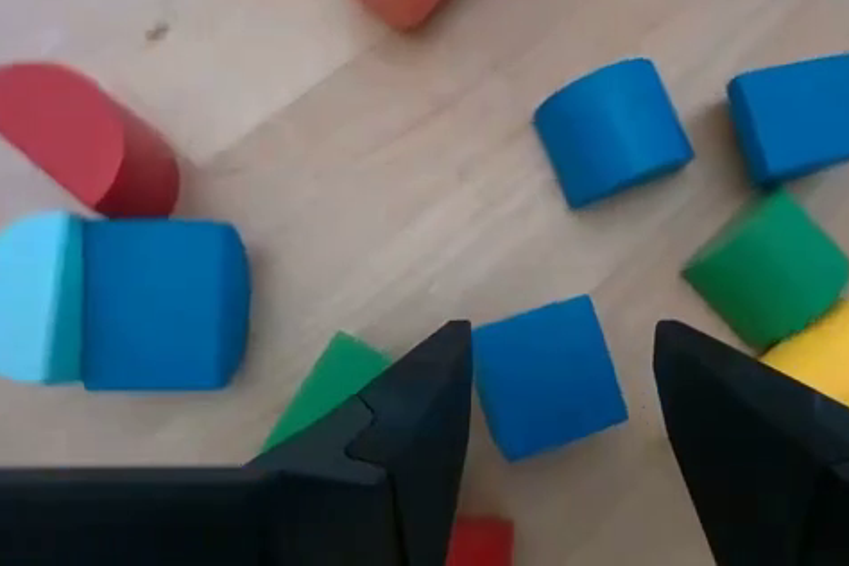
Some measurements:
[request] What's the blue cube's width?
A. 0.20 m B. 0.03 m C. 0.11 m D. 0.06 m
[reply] B. 0.03 m
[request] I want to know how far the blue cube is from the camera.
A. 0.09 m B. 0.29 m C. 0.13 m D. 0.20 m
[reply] C. 0.13 m
